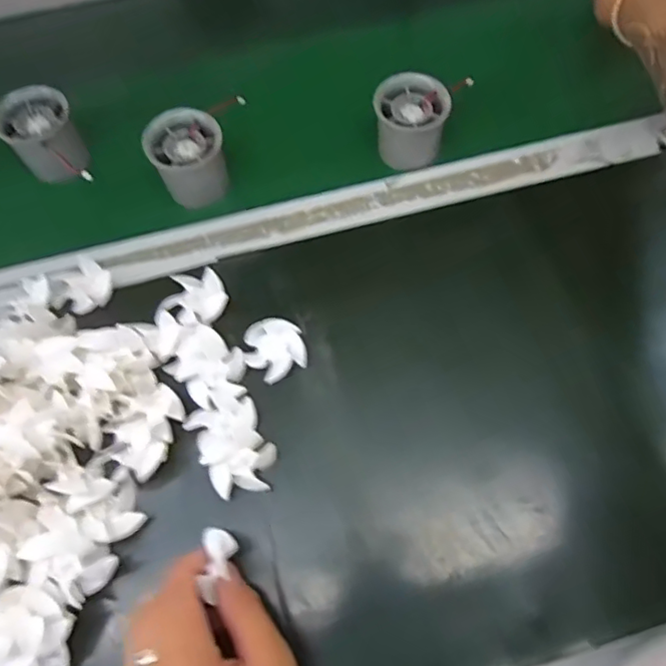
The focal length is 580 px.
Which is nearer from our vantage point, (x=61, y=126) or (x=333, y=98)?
(x=61, y=126)

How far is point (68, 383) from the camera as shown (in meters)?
0.37

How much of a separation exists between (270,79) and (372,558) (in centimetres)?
60.2

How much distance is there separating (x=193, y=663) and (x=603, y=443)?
11.89 inches

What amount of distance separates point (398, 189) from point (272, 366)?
17.4 centimetres

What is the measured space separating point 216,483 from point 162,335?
0.11 metres

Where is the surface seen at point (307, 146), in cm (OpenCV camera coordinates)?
(-3.3, -24.8, 76.1)

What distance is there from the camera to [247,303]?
0.42 m

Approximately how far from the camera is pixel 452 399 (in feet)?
1.46

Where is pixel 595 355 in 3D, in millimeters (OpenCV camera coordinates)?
(195, 16, 428)

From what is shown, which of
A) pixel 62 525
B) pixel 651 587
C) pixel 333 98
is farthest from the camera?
pixel 333 98

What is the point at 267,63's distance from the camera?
2.378 feet

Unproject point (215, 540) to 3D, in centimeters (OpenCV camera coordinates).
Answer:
(-6.4, 11.4, 33.1)

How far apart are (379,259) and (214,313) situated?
13.4 cm

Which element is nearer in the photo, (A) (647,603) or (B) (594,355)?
(A) (647,603)

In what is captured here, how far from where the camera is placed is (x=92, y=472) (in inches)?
14.57

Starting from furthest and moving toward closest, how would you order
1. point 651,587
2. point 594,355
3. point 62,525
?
point 594,355
point 651,587
point 62,525

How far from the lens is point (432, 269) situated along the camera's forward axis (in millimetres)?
453

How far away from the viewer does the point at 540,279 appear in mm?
438

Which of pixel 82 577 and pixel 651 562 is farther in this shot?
pixel 651 562

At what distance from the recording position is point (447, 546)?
358mm

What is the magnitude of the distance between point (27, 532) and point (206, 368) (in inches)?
5.42

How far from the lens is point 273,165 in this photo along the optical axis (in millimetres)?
760
